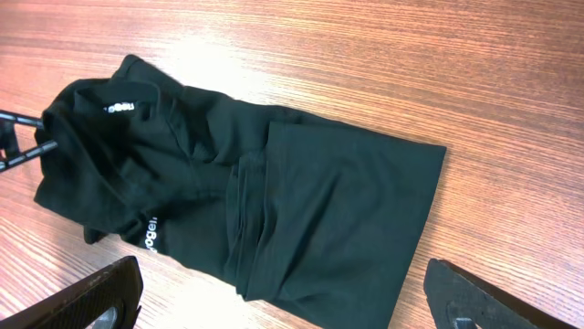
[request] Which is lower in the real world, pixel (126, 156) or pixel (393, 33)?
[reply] pixel (393, 33)
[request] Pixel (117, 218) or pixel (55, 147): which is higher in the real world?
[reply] pixel (55, 147)
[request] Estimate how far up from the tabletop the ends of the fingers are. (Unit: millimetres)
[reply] 186 mm
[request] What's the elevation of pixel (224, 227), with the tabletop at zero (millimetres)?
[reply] 0 mm
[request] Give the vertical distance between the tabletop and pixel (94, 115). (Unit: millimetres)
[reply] 41 mm
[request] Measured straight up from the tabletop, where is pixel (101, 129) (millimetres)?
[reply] 40 mm
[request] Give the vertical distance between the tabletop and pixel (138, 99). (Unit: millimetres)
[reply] 24 mm
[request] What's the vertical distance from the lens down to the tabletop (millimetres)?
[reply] 281 mm
